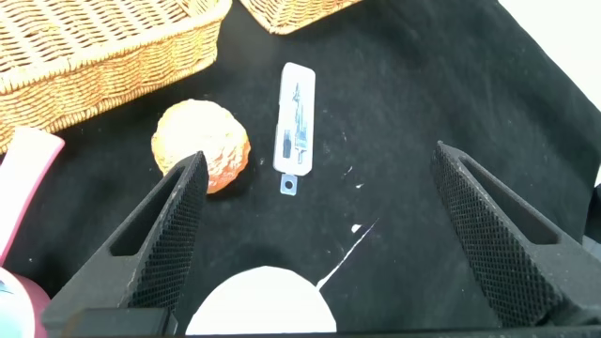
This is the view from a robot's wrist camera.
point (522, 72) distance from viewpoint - 0.541 metres
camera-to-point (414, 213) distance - 0.325 metres
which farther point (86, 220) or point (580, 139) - point (580, 139)
